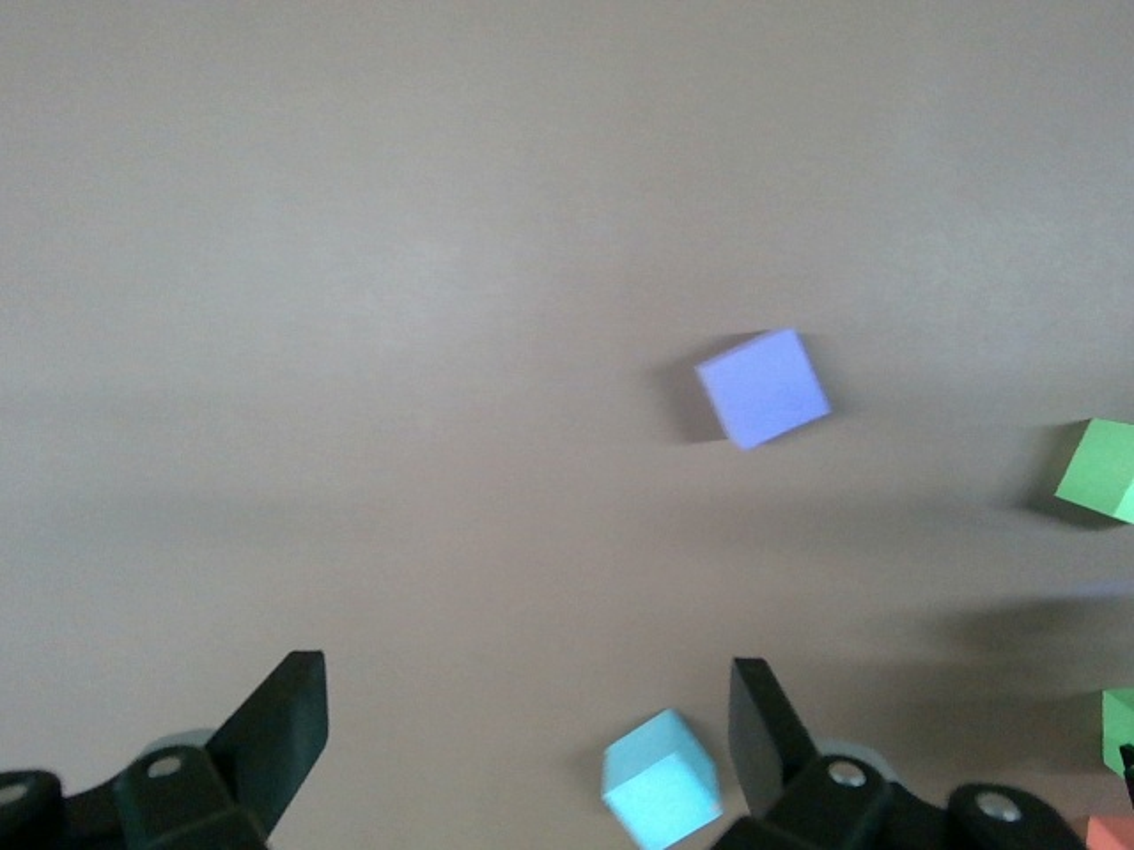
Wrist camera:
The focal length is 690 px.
Of the two upright gridlines in a rule-of-thirds overlay, which one, left or right, is more distant from the green block at pixel (1095, 482)?
[a] left
[b] right
[a]
Between the purple block at pixel (762, 385) and the green block at pixel (1095, 482), which would min() with key set to pixel x return, the green block at pixel (1095, 482) or the purple block at pixel (762, 385)?
[a] the purple block
[b] the green block
[a]
